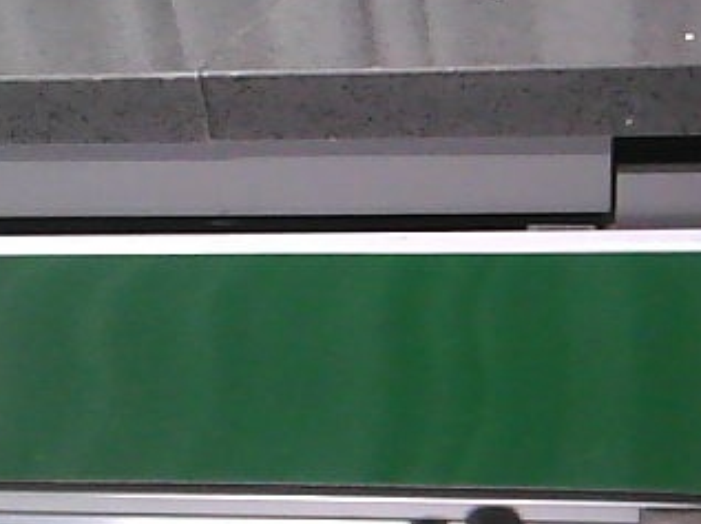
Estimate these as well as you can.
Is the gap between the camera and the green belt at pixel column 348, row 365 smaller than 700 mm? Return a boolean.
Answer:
true
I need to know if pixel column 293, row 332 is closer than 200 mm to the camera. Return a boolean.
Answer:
false
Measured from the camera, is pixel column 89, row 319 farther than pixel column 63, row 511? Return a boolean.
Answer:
true
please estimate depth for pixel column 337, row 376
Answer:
358 mm
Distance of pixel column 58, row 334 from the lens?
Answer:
403 mm
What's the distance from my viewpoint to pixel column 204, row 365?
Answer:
372 mm
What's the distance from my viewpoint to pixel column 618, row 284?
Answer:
396 mm
